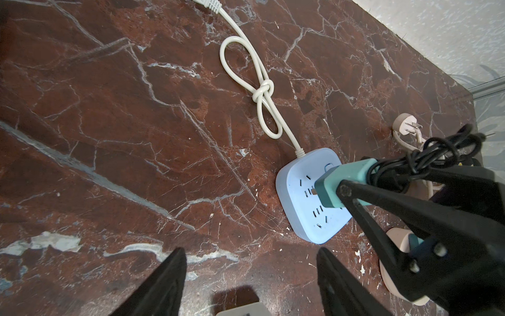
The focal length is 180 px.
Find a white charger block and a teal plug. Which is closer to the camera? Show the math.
White charger block: pixel (316, 222), depth ≈ 21.2 cm
Teal plug: pixel (351, 171), depth ≈ 14.8 cm
Comparison: 14.8 < 21.2
Closer to the camera: teal plug
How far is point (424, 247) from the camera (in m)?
0.111
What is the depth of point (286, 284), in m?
0.218
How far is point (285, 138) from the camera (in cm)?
25.1
